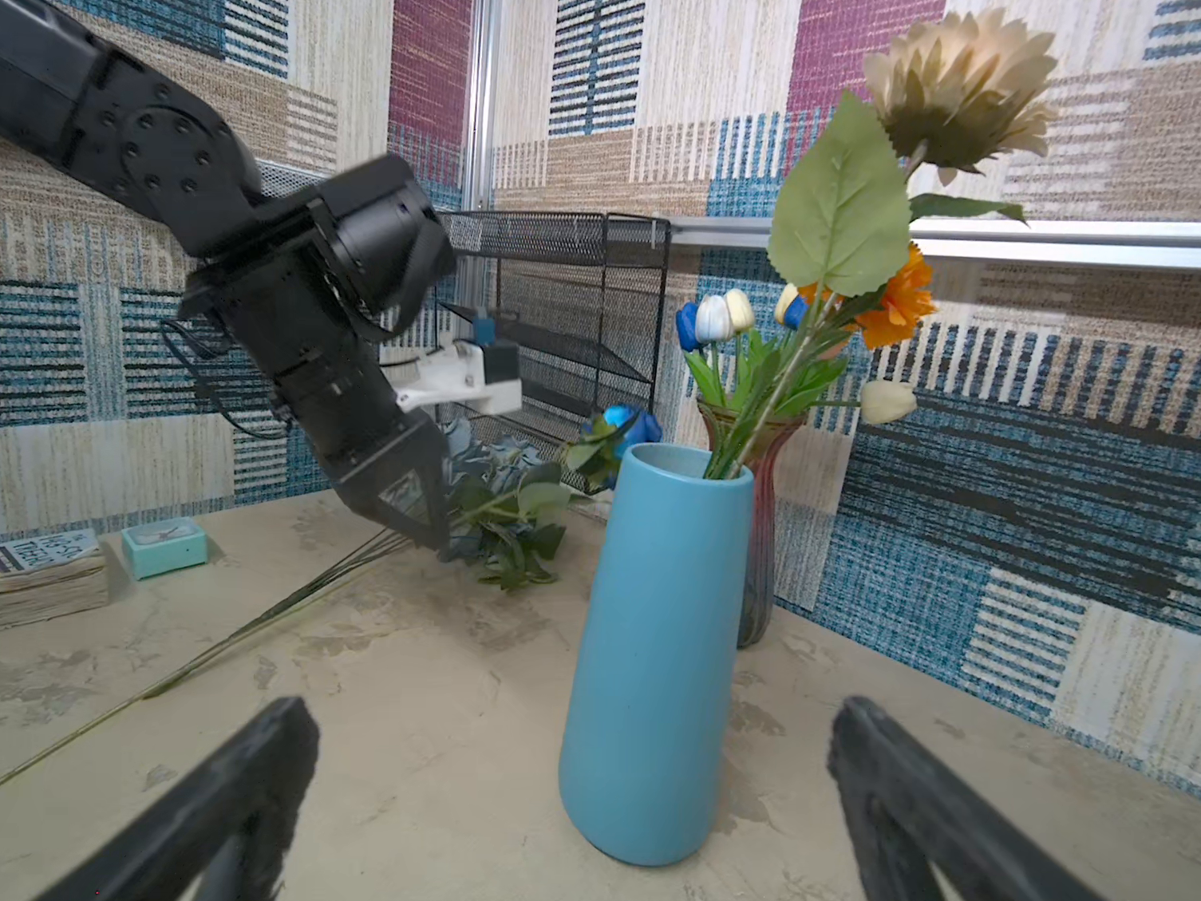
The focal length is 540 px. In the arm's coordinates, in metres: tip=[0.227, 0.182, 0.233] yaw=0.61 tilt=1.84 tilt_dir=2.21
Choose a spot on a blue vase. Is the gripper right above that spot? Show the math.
Blue vase: at (641, 755)
Spot straight below the gripper: below the picture
Offset right in the picture ~ 0.058 m
Offset up in the picture ~ 0.172 m
Picture right, in the arm's axes = (cos(yaw), sin(yaw)) = (cos(0.61), sin(0.61)) = (0.820, 0.573)
Picture up, in the arm's axes = (-sin(yaw), cos(yaw)) = (-0.573, 0.820)
Move = offset right * picture right + offset up * picture up = 0.058 * (0.820, 0.573) + 0.172 * (-0.573, 0.820) = (-0.051, 0.174) m
Target = tip + move = (0.227, 0.182) + (-0.051, 0.174) = (0.176, 0.356) m
Length of the move = sqrt((-0.051)**2 + 0.174**2) = 0.181 m
Lined up (within 0.02 m)? 0.181 >= 0.02, so no
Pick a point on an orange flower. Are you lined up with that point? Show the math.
Orange flower: at (891, 322)
Spot straight below the gripper: below the picture
Offset right in the picture ~ 0.170 m
Offset up in the picture ~ 0.215 m
Picture right, in the arm's axes = (cos(yaw), sin(yaw)) = (cos(0.61), sin(0.61)) = (0.820, 0.573)
Picture up, in the arm's axes = (-sin(yaw), cos(yaw)) = (-0.573, 0.820)
Move = offset right * picture right + offset up * picture up = 0.170 * (0.820, 0.573) + 0.215 * (-0.573, 0.820) = (0.016, 0.274) m
Target = tip + move = (0.227, 0.182) + (0.016, 0.274) = (0.243, 0.456) m
Length of the move = sqrt(0.016**2 + 0.274**2) = 0.274 m
Lined up (within 0.02 m)? 0.274 >= 0.02, so no
